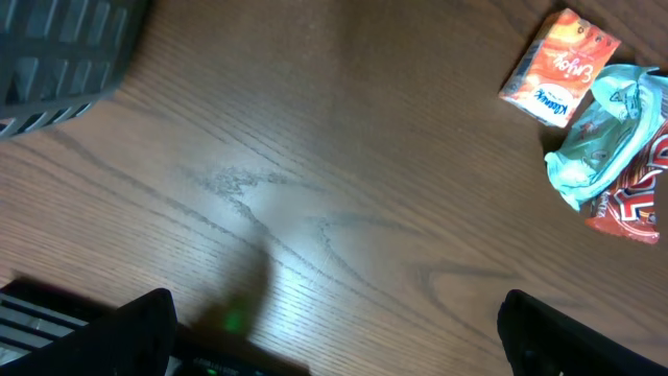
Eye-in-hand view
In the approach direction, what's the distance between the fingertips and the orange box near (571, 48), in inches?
Approx. 7.9 inches.
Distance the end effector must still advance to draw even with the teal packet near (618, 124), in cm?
About 19.2 centimeters along the axis.
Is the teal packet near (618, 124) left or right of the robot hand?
Right, that's it.
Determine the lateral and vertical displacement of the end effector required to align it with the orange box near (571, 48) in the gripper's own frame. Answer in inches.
It's 7.0 inches to the right and 2.2 inches up.
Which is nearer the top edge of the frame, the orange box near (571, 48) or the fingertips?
The orange box near (571, 48) is closer to the top edge than the fingertips.
